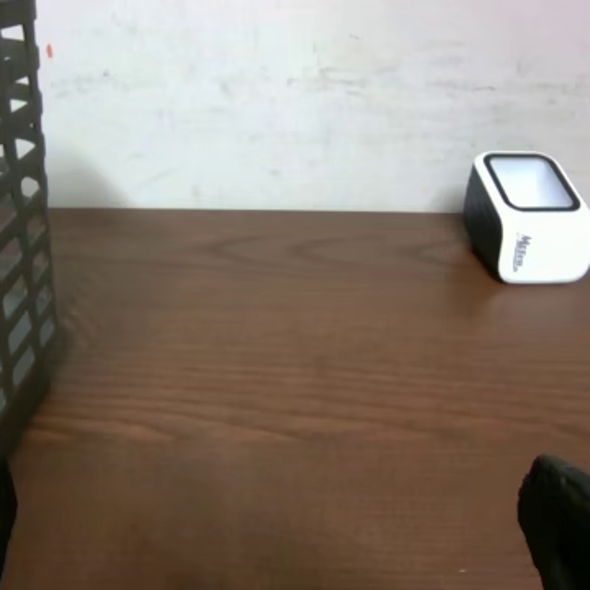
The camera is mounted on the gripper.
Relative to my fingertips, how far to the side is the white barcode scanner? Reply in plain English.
It comes to 22.5 cm right.

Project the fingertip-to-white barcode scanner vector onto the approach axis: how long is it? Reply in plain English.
About 36.7 cm along the axis.

